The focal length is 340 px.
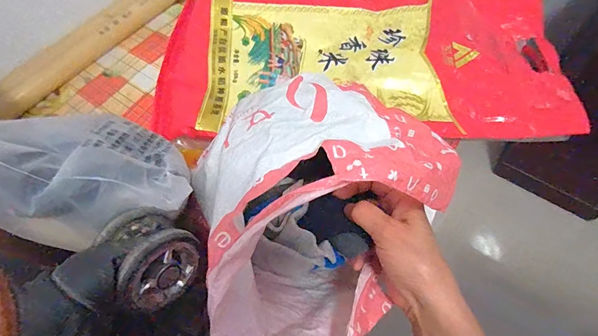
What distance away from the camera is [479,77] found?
0.459 m

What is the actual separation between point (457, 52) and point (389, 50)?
0.309ft

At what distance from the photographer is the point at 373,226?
0.263 metres

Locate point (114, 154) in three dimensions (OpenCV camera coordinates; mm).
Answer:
(-119, -9, 225)

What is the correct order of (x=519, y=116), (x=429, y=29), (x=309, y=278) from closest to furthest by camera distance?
(x=309, y=278) → (x=519, y=116) → (x=429, y=29)

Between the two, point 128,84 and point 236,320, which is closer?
point 236,320

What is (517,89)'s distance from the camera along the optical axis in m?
0.447

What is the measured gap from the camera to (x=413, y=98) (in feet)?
1.504

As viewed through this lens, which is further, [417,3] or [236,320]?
[417,3]

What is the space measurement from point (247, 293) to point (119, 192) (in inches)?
4.11

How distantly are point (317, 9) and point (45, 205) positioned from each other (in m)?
0.443

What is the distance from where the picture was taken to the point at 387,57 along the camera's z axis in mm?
480

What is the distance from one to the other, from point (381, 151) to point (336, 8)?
39.2cm

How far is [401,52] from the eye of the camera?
481 millimetres

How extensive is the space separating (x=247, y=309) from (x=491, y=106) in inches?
16.32

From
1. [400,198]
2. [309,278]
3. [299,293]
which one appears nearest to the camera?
[400,198]

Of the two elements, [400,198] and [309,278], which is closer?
[400,198]

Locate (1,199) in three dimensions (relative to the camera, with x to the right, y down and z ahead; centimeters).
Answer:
(-17.7, 1.9, 21.1)

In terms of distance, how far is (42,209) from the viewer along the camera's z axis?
212 mm

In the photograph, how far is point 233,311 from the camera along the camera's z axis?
0.643 feet

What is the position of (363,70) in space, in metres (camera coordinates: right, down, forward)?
(0.093, -0.140, 0.477)

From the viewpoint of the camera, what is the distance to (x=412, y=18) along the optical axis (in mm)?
503

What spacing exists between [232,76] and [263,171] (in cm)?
31.5
